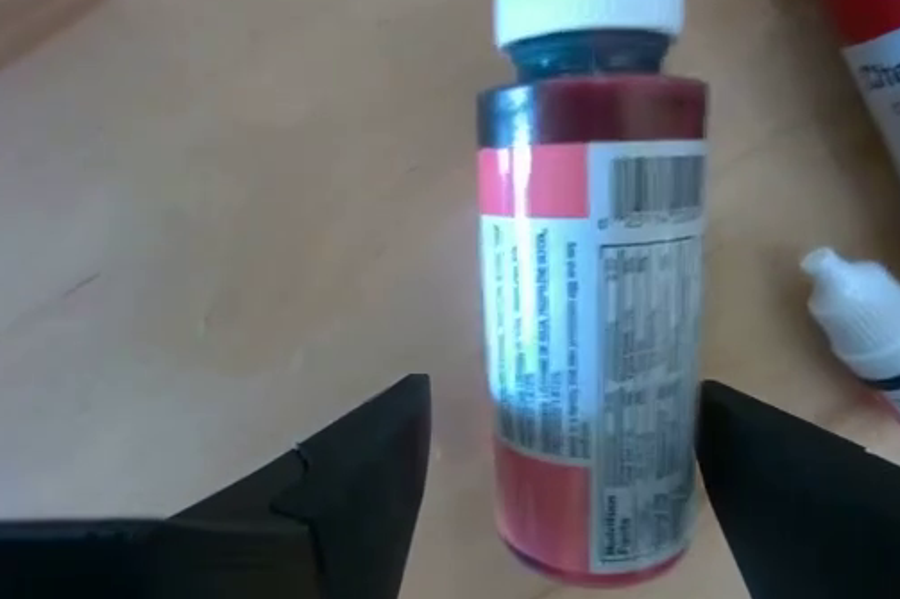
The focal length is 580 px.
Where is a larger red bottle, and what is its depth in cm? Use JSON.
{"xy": [594, 124], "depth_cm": 7.1}
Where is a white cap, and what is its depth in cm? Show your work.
Pixel: (550, 2)
Endpoints: (496, 10), (682, 10)
Size in pixels = 682 − 496 = 186 px
Actual size ≈ 2.5 cm
Depth = focal length × actual size / size in pixels = 580 × 2.5 / 186 = 7.8 cm
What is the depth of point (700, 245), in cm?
8.2
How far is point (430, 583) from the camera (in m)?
0.125
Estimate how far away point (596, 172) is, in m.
0.072
